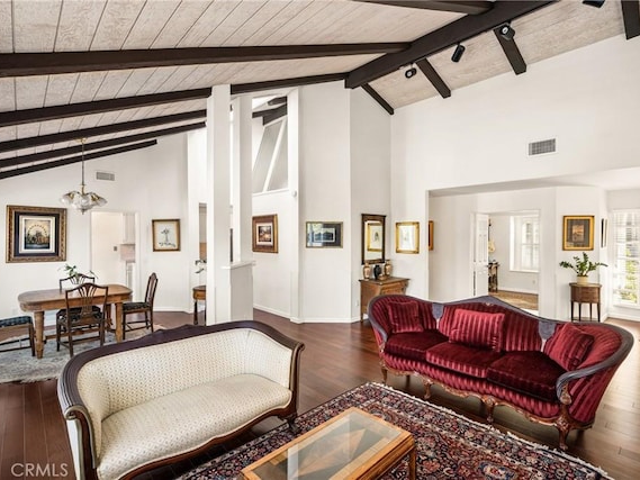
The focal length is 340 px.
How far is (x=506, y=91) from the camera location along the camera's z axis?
213 inches

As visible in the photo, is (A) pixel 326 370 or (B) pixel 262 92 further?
(B) pixel 262 92

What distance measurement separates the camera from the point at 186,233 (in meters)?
7.25

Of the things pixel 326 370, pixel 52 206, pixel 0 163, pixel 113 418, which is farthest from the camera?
pixel 52 206

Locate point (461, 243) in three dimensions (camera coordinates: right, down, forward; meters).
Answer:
(3.00, 0.07, 7.10)

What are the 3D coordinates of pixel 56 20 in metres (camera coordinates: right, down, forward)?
(-1.50, -1.25, 1.95)

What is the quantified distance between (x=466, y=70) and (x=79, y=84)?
5388mm

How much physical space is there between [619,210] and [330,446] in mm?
7368

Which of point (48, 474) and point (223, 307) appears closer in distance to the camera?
point (48, 474)

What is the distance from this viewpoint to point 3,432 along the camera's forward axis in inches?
108

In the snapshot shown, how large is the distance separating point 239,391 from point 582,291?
622 cm

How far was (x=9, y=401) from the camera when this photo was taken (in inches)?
128

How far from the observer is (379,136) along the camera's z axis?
6718 mm

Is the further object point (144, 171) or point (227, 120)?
point (144, 171)

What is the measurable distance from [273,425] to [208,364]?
75 centimetres

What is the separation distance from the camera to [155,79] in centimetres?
330

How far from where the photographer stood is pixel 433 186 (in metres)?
6.32

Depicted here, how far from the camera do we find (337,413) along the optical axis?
297 cm

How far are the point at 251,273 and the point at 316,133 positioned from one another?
3008 mm

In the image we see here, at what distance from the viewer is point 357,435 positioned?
2088mm

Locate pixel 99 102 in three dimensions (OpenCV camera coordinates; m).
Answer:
(-2.23, -1.39, 3.46)

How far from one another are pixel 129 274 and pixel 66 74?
652 cm

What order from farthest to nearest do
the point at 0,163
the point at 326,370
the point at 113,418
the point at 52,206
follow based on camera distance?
the point at 52,206, the point at 0,163, the point at 326,370, the point at 113,418
